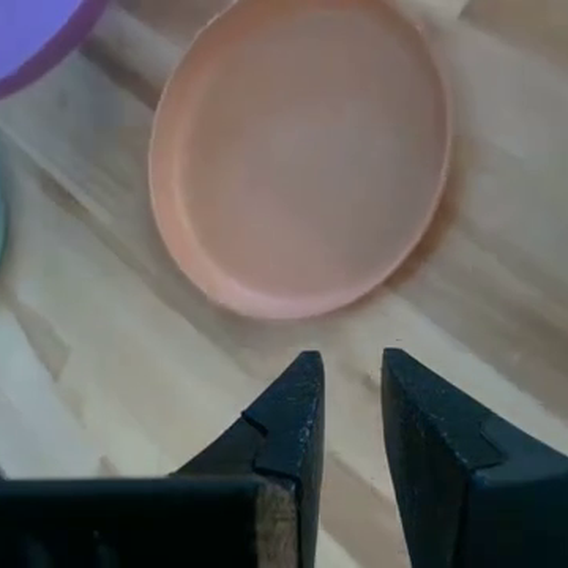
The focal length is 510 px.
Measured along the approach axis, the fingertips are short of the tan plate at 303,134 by 0.213 m.
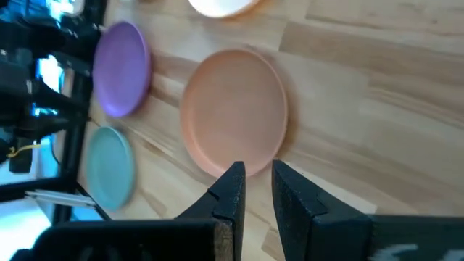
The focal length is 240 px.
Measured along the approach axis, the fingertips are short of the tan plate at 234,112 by 0.244 m.
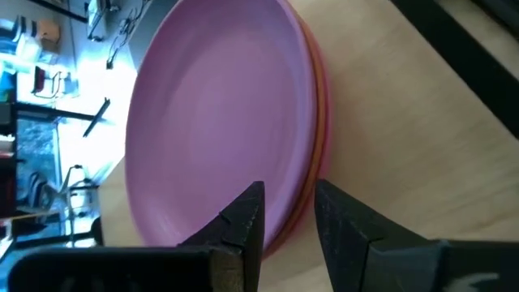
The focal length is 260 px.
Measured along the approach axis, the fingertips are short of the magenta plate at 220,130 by 0.101 m.
